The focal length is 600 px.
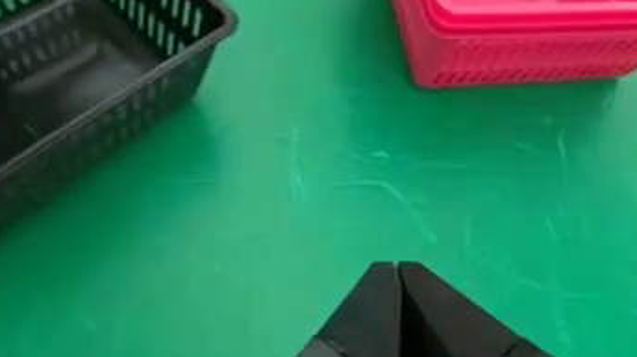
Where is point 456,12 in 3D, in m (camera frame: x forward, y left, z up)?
(0.233, -0.054, 0.065)

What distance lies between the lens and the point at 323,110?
290mm

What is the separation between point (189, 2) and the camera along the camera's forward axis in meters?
0.245

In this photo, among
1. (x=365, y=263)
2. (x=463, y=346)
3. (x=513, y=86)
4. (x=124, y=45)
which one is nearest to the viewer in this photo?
(x=463, y=346)

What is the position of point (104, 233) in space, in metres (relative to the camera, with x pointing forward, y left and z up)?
(0.248, 0.087, -0.023)

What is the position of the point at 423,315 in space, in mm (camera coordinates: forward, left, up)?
(82, -14, -19)

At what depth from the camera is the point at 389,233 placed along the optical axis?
0.873 ft

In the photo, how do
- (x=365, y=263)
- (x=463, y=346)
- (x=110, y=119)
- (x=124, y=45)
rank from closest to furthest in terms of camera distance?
(x=463, y=346) → (x=110, y=119) → (x=365, y=263) → (x=124, y=45)

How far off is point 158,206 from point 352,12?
5.80 inches

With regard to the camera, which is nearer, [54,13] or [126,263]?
[126,263]

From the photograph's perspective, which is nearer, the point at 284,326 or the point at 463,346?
the point at 463,346

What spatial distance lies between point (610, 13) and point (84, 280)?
0.241 meters

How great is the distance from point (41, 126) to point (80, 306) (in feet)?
0.270

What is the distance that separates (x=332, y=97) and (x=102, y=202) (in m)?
0.117

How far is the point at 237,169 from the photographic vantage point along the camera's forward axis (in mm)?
269

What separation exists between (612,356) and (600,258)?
4.5 cm

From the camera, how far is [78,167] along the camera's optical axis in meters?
0.247

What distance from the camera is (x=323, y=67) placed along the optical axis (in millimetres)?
302

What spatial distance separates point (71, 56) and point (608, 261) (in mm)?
267

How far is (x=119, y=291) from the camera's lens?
238 mm

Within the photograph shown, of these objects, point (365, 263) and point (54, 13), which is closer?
point (365, 263)

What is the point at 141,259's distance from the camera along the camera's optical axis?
0.805ft

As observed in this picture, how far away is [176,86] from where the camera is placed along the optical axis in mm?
253
